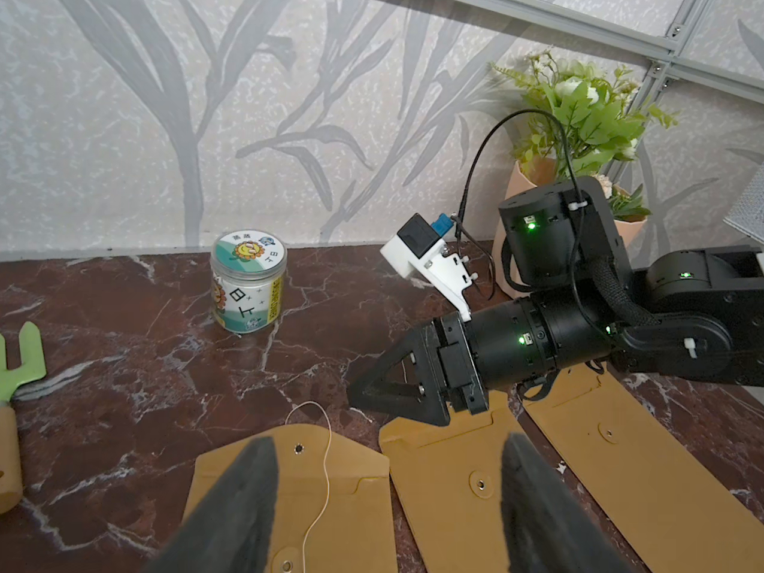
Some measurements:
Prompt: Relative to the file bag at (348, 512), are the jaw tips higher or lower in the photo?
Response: The jaw tips are higher in the photo.

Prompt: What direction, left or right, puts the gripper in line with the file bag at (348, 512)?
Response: Left!

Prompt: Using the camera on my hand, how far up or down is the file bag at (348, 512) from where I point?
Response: The file bag at (348, 512) is 273 millimetres down.

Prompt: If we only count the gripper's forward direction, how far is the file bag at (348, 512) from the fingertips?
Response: About 143 millimetres along the axis.

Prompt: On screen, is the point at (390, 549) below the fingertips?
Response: Yes.

